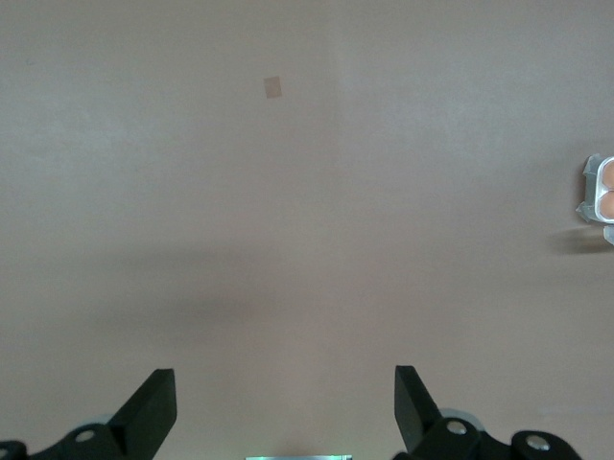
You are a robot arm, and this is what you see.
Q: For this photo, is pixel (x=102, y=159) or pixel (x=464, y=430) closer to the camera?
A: pixel (x=464, y=430)
